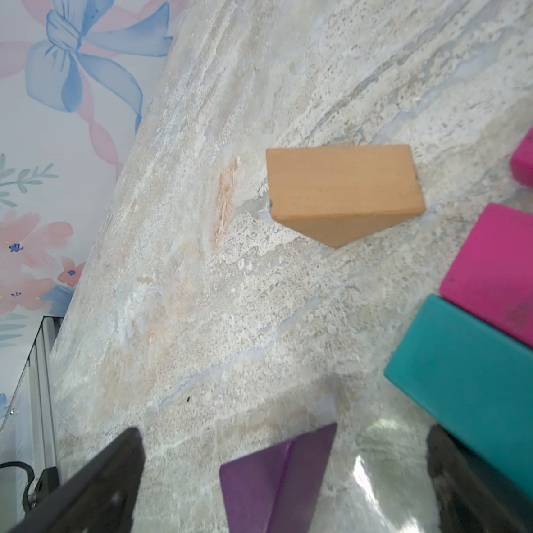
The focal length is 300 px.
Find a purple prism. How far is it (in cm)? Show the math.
Location: (271, 481)
Opposite edges: (224, 499), (322, 481)
Size in pixels = √((322 − 224)² + (499 − 481)²) = 100 px
Real size ≈ 3.7 cm
Depth = focal length × real size ÷ size in pixels = 300 × 3.7 ÷ 100 = 11.1 cm
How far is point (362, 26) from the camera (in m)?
0.150
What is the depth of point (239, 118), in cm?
20.5
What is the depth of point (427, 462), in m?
0.097
